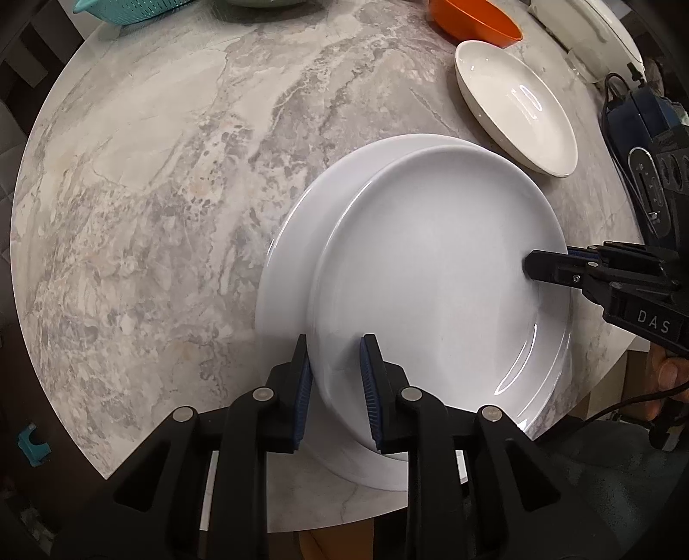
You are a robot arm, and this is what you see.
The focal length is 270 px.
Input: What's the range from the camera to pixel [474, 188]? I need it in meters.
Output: Depth: 0.124 meters.
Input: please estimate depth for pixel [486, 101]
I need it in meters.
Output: 0.172 meters.
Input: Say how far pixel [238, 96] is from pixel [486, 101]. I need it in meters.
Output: 0.207 meters
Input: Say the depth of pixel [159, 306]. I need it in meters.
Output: I'd estimate 0.133 meters.
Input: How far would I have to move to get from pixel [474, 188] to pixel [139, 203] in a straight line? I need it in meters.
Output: ~0.202 meters
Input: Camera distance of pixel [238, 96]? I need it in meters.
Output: 0.145 meters.
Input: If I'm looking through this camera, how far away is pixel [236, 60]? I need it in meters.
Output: Roughly 0.147 meters from the viewpoint.
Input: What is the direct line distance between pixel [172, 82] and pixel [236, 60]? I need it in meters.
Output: My estimate is 0.055 meters.
